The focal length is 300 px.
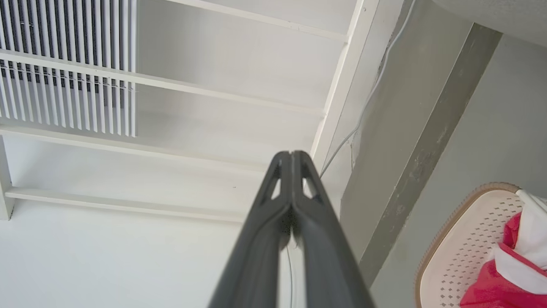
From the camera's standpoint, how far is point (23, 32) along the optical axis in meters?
0.694

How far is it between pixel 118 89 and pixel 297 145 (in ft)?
1.924

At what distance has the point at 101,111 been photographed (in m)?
0.859

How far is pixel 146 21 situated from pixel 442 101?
2.712ft

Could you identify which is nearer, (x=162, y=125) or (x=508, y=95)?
(x=508, y=95)

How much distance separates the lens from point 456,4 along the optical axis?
1.012 feet

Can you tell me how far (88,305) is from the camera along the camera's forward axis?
0.861m

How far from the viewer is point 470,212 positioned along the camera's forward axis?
437mm

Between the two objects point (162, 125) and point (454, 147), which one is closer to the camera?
point (454, 147)

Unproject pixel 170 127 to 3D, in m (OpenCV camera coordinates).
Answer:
(-0.353, -0.093, 1.028)

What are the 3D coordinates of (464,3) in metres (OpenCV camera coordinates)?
(0.194, -0.152, 0.286)

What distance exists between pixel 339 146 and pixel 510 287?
69.9cm

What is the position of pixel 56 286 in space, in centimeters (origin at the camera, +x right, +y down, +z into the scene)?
(-61.1, 37.2, 85.8)

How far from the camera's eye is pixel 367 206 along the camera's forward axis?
869 mm

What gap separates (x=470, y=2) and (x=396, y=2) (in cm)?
67.8

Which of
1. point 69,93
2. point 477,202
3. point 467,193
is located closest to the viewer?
point 477,202

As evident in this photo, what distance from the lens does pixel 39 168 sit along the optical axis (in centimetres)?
91.1

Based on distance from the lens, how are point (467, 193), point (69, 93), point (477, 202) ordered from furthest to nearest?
point (69, 93) → point (467, 193) → point (477, 202)

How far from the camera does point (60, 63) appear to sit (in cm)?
68.0

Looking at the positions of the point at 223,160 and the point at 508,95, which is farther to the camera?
the point at 223,160

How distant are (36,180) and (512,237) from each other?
1.172m

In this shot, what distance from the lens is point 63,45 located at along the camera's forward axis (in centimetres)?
71.0

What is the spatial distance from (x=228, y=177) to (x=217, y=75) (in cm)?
33.8
